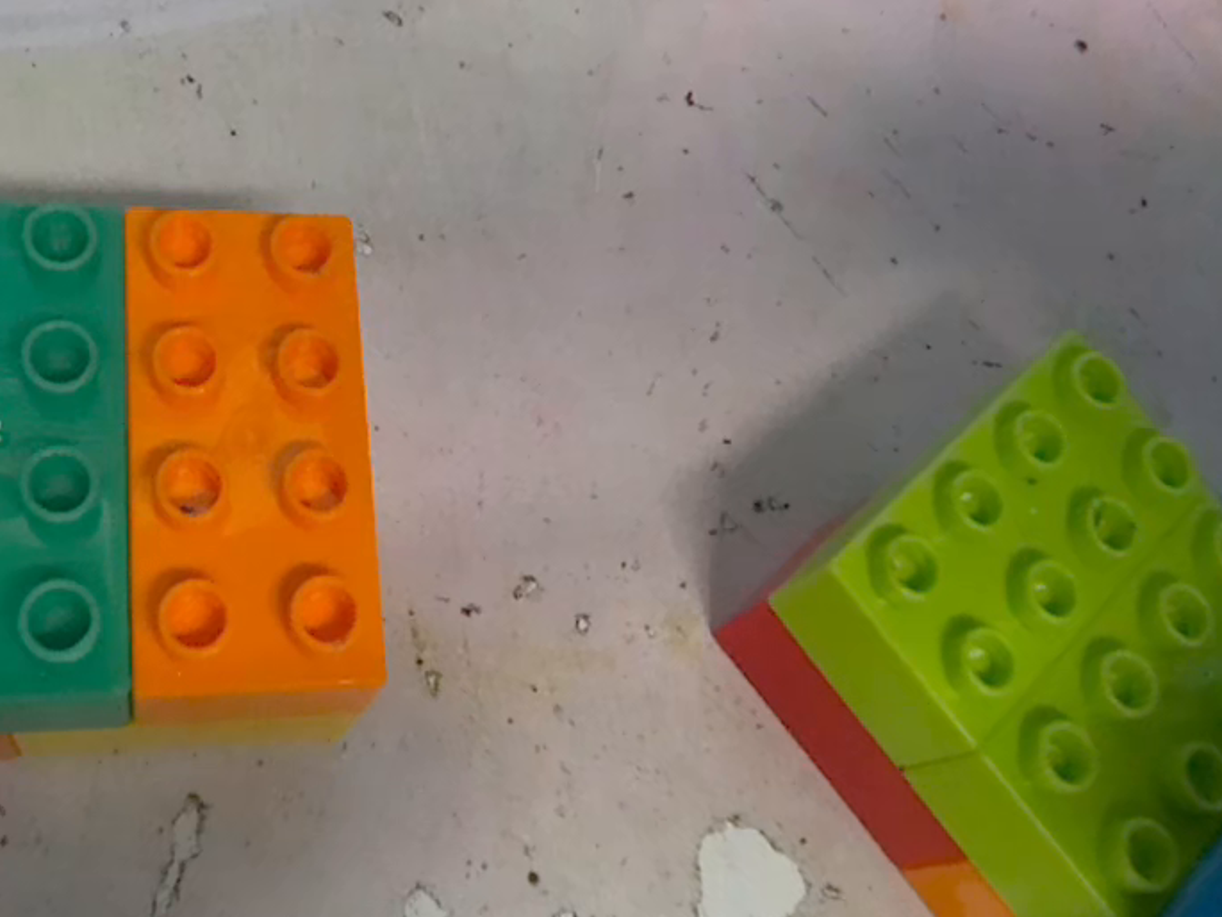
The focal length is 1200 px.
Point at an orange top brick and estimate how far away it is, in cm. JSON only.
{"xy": [254, 505], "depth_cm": 15.6}
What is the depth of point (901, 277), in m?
0.24
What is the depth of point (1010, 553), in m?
0.17
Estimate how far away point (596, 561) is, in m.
0.21
